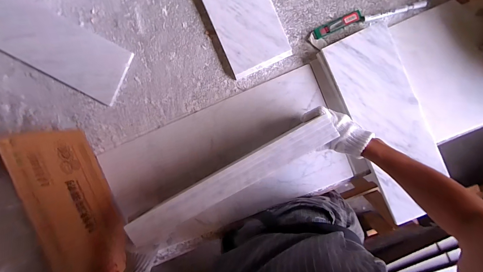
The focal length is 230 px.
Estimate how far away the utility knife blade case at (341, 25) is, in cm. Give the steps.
Edges: (313, 35), (363, 16)
Actual span: about 13.1 cm
Span in pixels = sqrt((363 - 313)^2 + (35 - 16)^2) = 53 px
Distance from the camera = focal length * actual span / span in pixels = 230 * 13.1 / 53 = 56.8 cm
